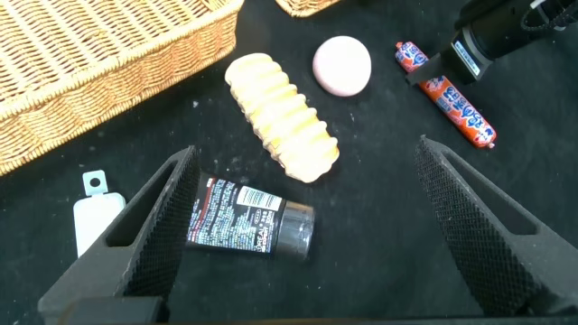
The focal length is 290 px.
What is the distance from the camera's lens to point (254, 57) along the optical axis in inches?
11.74

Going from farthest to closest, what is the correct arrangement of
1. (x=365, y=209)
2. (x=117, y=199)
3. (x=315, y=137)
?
1. (x=365, y=209)
2. (x=315, y=137)
3. (x=117, y=199)

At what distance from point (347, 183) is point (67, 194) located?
0.849 ft

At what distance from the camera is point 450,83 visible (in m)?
0.368

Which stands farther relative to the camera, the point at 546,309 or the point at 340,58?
the point at 340,58

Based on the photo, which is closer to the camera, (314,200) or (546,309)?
(546,309)

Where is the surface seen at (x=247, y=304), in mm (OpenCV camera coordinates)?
(-30, 122, 248)

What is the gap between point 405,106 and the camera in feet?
1.214

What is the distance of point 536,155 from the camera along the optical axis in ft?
1.310

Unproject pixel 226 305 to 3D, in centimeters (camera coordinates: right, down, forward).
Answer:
(-4.8, 12.1, 24.3)

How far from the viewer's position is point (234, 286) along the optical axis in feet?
0.820

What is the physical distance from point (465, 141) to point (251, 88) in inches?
11.24

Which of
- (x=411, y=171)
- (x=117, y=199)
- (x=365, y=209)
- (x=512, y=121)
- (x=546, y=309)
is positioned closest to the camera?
(x=546, y=309)

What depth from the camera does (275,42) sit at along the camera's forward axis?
0.353 m

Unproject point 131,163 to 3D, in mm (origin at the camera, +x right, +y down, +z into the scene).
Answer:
(-138, 2, 263)

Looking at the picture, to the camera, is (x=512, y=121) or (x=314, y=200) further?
(x=512, y=121)

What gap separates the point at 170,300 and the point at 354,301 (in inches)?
6.40

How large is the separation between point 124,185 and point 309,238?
0.168m

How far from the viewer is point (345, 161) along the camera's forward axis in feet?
1.052

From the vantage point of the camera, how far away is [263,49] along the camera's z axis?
34.5 cm

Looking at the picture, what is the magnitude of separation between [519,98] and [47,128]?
0.581 m

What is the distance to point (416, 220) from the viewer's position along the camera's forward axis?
31.6 centimetres

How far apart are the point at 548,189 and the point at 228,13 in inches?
17.81
